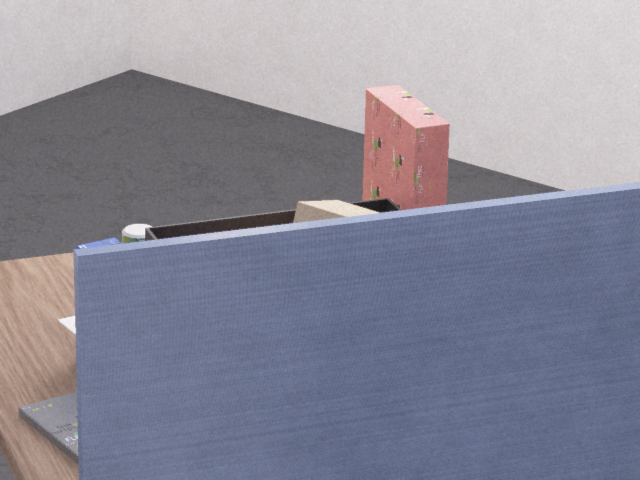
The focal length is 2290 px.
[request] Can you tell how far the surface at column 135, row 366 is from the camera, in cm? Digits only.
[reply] 266
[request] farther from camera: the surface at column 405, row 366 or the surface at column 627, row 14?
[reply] surface at column 627, row 14
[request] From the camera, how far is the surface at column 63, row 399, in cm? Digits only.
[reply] 328
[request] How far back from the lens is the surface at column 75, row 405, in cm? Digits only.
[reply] 326
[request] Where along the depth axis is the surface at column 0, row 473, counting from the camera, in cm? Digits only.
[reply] 458
